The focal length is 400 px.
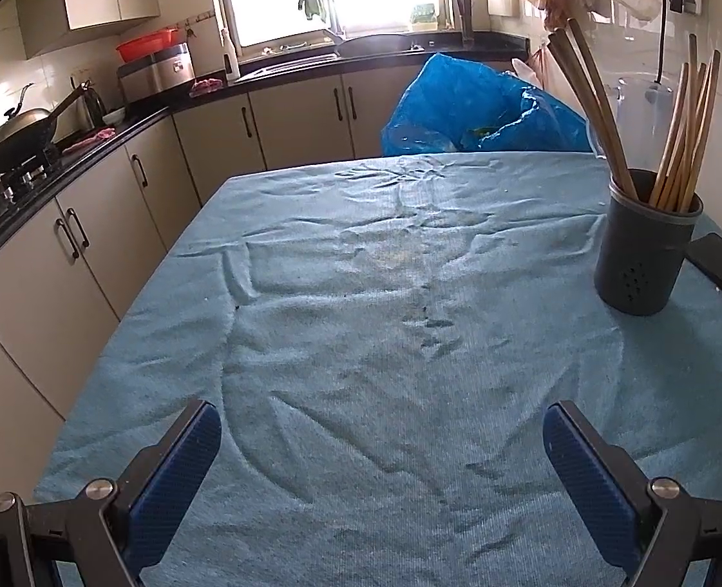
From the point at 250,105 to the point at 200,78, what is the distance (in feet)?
2.299

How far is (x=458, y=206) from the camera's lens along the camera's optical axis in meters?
0.446

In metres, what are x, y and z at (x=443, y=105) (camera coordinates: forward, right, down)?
(0.759, 0.170, -0.398)

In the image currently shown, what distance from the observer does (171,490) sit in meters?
0.080

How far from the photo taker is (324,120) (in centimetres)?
143.0

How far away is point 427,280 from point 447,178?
220 millimetres

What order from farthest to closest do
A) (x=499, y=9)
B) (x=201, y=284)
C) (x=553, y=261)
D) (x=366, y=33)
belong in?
1. (x=366, y=33)
2. (x=499, y=9)
3. (x=201, y=284)
4. (x=553, y=261)

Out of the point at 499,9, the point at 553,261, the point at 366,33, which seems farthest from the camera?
the point at 366,33

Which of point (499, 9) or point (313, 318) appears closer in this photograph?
point (313, 318)

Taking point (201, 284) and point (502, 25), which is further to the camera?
point (502, 25)

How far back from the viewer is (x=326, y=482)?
0.215 meters

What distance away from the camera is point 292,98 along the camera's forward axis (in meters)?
1.376

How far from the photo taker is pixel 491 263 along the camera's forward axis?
35.4 centimetres

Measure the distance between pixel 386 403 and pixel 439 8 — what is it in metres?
2.044

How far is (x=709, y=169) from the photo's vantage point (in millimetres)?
447

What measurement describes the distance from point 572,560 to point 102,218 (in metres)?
1.323

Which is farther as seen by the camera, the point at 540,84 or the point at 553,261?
the point at 540,84

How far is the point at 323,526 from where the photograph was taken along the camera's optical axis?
19.3 cm

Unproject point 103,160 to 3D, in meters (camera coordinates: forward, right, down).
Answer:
(1.018, -0.828, -0.419)

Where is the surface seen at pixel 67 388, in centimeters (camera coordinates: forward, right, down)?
(83.3, -79.9, 25.5)

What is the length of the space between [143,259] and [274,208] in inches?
39.21

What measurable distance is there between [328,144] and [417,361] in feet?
4.530

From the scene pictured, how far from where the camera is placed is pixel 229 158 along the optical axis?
1.538 m
